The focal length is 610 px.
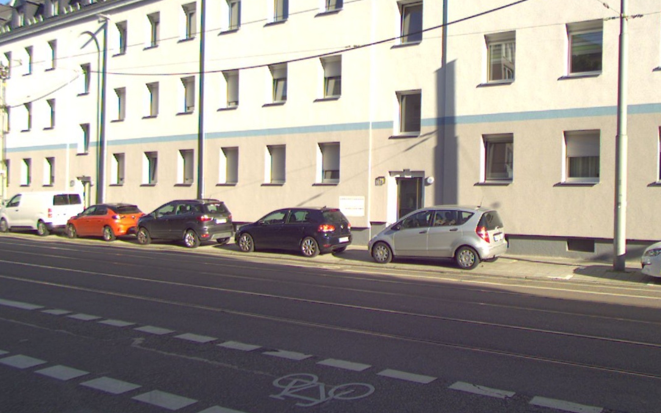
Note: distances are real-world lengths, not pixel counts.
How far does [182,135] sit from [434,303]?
65.7 ft

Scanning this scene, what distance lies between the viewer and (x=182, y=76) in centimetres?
2698

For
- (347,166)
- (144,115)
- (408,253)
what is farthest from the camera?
(144,115)

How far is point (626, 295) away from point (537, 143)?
27.0 feet

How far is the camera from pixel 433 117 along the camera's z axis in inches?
789

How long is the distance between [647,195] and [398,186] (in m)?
7.98

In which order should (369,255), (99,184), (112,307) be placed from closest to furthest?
(112,307) < (369,255) < (99,184)

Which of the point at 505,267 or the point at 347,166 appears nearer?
the point at 505,267

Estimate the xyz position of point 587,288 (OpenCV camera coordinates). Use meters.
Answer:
(4.92, 1.51, 11.47)

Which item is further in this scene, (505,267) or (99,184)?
(99,184)

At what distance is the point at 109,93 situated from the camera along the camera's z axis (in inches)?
1195

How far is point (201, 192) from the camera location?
26.2 m

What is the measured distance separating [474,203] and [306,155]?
8441 millimetres

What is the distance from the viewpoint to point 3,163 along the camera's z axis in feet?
122

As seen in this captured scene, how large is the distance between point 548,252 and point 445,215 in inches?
158

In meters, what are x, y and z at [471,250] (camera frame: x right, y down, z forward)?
(3.65, 1.08, 15.50)

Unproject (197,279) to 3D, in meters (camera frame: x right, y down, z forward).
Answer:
(-2.56, 1.35, 11.74)

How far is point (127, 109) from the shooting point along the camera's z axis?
29.4m

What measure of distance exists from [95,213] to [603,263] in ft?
62.7

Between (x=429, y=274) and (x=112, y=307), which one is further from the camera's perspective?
(x=429, y=274)

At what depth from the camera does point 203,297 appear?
31.8 feet

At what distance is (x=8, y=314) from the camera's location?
8261 mm

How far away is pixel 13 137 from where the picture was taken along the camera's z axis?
36.1 meters
